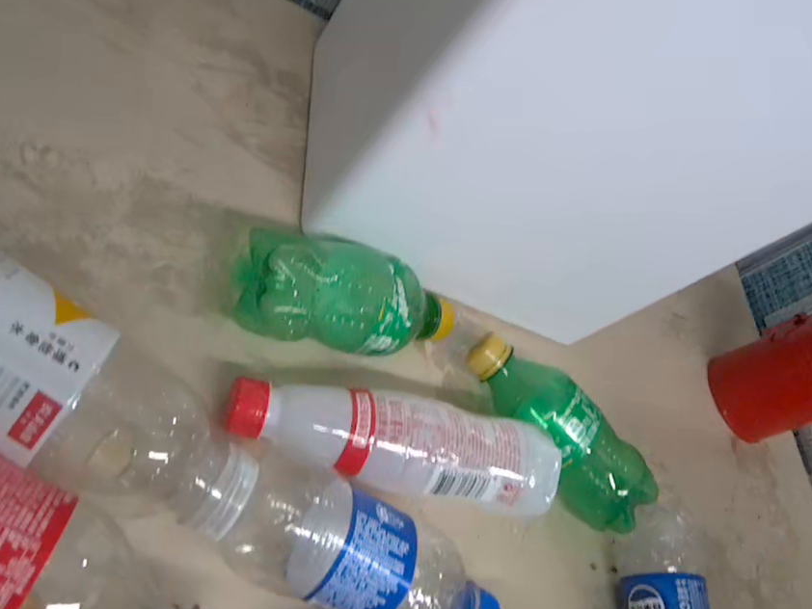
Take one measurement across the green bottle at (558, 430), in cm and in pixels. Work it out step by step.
Actual span ≈ 15.5 cm
Edge pixels: (479, 344), (634, 513)
Span in the image = √((634 - 479)² + (513 - 344)²) = 229 px
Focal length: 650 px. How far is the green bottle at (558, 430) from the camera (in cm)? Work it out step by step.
Distance = focal length · actual span / span in the image = 650 · 15.5 / 229 = 44.0 cm
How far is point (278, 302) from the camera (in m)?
0.346
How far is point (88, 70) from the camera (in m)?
0.401
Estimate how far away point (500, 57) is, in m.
0.309
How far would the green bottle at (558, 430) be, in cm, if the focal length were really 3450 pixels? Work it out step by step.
Distance = focal length · actual span / span in the image = 3450 · 15.5 / 229 = 233.5 cm
